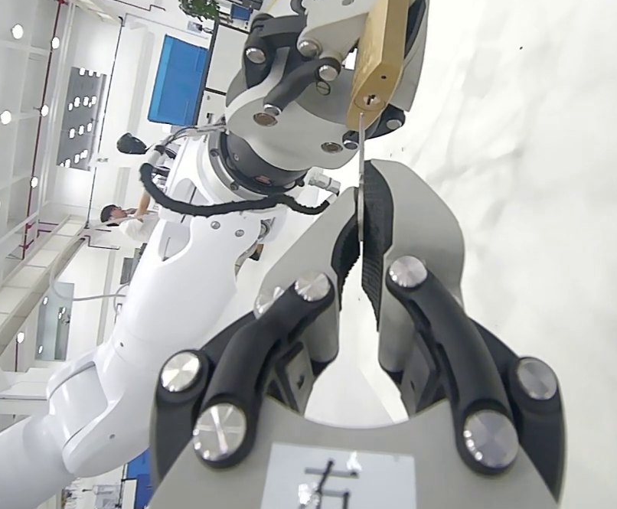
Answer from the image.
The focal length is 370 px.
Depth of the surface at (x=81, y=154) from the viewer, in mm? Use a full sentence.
From the viewpoint of this photo, the surface at (x=81, y=154) is 6237mm away.
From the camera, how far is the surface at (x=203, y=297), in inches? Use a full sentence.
Seen from the camera, the surface at (x=203, y=297) lies at a depth of 13.7in.
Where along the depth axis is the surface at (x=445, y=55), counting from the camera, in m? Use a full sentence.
In camera coordinates, the surface at (x=445, y=55) has a depth of 0.346m.
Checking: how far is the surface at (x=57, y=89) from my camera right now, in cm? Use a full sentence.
The distance from the camera to the surface at (x=57, y=89) is 597.5cm.
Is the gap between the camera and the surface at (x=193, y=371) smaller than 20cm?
Yes.
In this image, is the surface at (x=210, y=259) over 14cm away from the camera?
Yes.
